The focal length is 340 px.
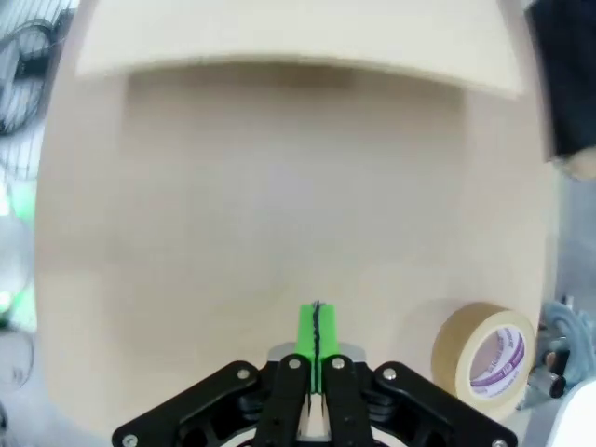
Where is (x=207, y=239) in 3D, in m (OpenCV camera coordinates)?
(-0.085, 0.008, 0.302)

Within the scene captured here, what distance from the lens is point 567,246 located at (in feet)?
4.33

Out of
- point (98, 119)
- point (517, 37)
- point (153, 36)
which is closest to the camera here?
point (153, 36)

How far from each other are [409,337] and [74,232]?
36.2 cm

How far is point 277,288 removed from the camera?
30.7cm

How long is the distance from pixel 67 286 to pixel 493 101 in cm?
51.5

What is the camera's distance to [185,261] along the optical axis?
0.30 m

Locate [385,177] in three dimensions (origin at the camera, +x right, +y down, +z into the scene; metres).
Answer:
(0.084, -0.052, 0.314)

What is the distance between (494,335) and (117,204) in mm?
428

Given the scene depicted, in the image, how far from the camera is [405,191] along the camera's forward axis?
0.32 meters

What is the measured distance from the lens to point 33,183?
41.7 centimetres

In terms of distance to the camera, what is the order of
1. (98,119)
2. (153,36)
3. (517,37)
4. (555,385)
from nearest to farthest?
1. (153,36)
2. (98,119)
3. (517,37)
4. (555,385)

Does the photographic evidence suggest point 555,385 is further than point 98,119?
Yes

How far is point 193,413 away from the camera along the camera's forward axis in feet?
0.28

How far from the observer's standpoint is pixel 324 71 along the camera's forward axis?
307 millimetres

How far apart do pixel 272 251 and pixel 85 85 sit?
10.89 inches

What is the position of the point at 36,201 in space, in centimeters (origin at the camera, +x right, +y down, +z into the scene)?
(-28.8, -3.2, 28.5)

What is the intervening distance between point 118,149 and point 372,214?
0.26 metres

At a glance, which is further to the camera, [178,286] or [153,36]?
[178,286]

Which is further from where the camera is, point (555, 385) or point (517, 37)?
point (555, 385)

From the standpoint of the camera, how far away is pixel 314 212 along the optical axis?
12.18 inches

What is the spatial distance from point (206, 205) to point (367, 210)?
0.15 meters

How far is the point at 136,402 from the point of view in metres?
0.29
